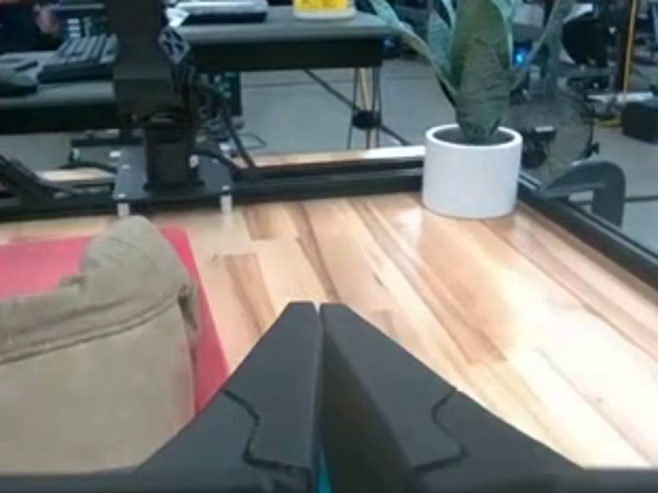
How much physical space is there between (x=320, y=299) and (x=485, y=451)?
0.48 meters

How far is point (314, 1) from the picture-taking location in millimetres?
1166

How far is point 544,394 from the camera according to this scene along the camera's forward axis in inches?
17.13

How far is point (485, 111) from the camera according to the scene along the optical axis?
68.0 cm

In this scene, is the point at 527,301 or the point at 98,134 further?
the point at 98,134

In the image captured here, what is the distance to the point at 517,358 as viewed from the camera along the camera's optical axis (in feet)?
1.55

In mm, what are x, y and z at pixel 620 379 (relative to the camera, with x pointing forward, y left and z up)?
(451, -180, -83)

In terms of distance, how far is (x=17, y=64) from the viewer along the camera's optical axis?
1.21 meters

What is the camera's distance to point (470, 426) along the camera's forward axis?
0.228ft

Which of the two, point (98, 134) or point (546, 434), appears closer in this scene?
point (546, 434)

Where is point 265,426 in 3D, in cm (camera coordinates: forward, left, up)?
(6.6, 0.6, -1.7)

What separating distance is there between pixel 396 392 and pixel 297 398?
0.01m

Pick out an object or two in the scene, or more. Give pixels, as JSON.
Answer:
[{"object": "brown cap", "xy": [41, 339]}]

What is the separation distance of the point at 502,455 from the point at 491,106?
0.65 m

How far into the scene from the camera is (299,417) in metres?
0.07

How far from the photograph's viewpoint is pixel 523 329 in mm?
508

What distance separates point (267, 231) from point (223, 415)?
0.61m

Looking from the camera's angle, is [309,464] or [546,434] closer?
[309,464]
